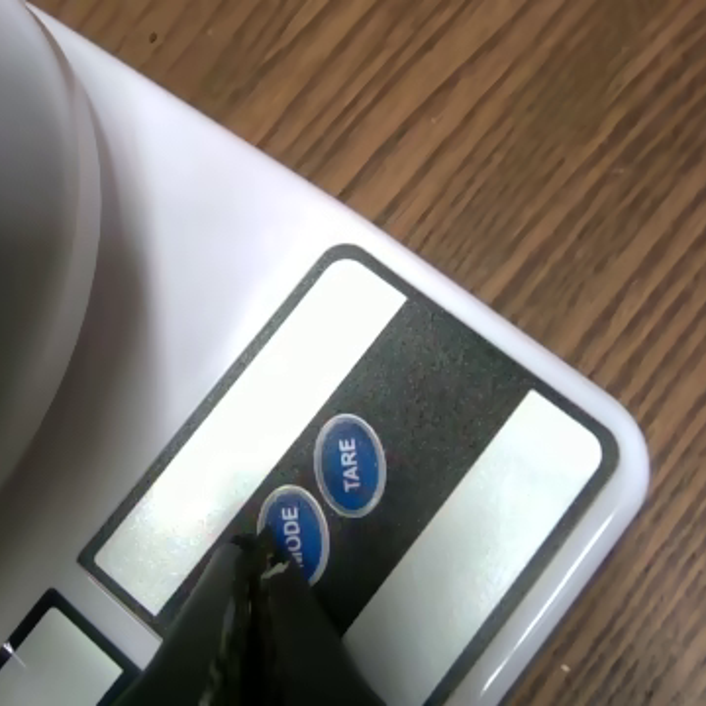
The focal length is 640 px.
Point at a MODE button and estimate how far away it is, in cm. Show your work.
Location: (299, 526)
Edges: (270, 495), (326, 556)
Apparent size = √((326 − 270)² + (556 − 495)²) = 83 px
True size ≈ 1.2 cm
Distance from the camera = focal length × true size / apparent size = 640 × 1.2 / 83 = 9.3 cm
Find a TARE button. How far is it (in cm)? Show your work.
Location: (350, 465)
Edges: (350, 414), (350, 516)
Apparent size = 516 − 414 = 102 px
True size ≈ 1.6 cm
Distance from the camera = focal length × true size / apparent size = 640 × 1.6 / 102 = 10.0 cm
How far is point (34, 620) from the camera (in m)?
0.099
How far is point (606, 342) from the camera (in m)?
0.114
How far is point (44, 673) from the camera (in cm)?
9.8
